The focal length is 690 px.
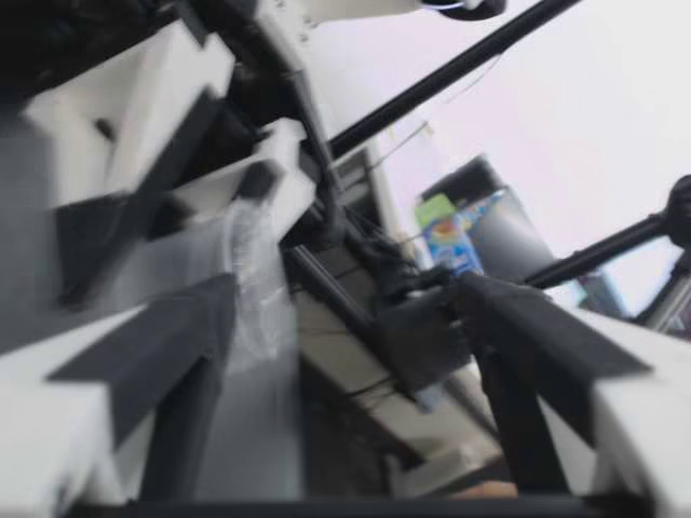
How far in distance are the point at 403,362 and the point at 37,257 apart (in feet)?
1.366

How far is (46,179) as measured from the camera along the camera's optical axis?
1.405ft

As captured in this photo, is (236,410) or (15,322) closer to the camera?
(15,322)

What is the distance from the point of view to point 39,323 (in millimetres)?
359

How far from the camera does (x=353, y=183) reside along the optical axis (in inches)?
48.25

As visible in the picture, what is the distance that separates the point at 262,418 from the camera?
506 mm

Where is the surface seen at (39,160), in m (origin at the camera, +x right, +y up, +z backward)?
(-0.205, 0.060, -0.431)

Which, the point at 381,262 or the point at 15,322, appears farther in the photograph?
the point at 381,262

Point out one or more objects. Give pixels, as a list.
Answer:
- cup [256,271]

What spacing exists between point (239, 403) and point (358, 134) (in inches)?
13.86

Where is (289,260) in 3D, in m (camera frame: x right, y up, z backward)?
(-0.075, -0.005, -0.668)

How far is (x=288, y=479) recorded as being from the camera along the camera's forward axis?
494 millimetres

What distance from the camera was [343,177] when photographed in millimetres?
1245

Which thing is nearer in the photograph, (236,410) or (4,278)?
(4,278)

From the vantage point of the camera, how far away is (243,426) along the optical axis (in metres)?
0.477

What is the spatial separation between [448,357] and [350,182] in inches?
22.84

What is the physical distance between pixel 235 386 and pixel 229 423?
3.7 cm

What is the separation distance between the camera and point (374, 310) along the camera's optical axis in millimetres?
761
